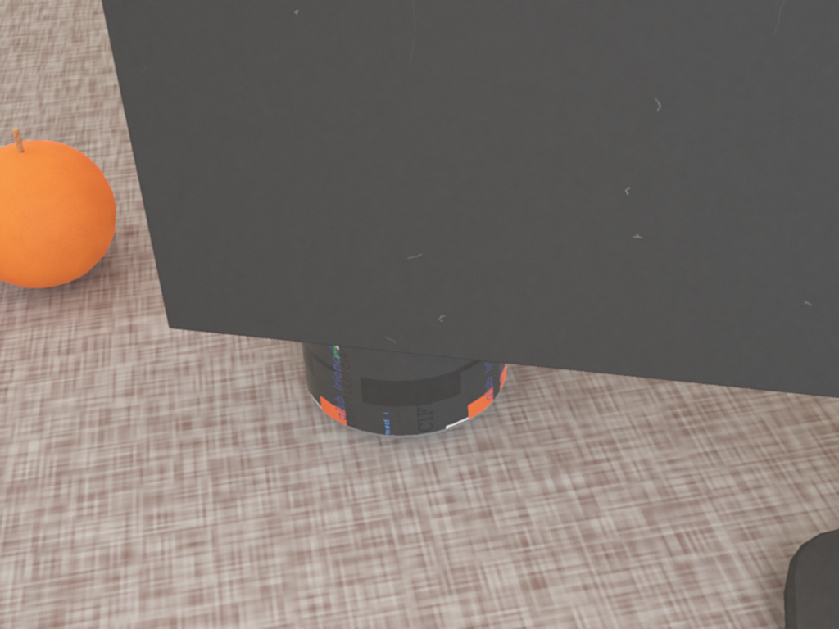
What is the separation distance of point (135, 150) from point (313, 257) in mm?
40

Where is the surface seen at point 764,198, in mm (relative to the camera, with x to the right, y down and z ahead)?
(59, -20, 203)

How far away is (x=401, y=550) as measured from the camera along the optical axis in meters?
0.370

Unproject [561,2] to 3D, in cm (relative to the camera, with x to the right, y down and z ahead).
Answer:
(2.3, -5.0, 19.0)

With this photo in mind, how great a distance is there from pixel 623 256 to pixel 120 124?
453 millimetres

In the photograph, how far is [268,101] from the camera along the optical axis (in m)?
0.213

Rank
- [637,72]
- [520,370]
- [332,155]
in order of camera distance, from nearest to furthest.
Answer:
[637,72] → [332,155] → [520,370]

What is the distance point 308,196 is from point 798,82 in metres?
0.090

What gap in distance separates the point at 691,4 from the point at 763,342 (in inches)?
2.67

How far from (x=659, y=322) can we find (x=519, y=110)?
50 millimetres

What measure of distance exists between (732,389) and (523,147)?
0.245 meters

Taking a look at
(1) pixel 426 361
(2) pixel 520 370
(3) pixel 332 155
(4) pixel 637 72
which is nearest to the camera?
(4) pixel 637 72

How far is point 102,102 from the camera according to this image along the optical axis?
2.093 feet

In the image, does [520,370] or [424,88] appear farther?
[520,370]

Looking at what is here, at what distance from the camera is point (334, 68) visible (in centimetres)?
20.6

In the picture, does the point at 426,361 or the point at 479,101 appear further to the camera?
the point at 426,361

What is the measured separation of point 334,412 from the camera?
0.411 meters

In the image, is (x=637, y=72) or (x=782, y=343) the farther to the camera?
(x=782, y=343)

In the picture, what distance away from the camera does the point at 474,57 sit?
0.653ft

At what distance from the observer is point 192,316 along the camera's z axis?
0.247 metres

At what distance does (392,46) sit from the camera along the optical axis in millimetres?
201

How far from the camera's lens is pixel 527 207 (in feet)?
0.702

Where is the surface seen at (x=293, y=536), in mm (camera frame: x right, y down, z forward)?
(-40, 71, 376)
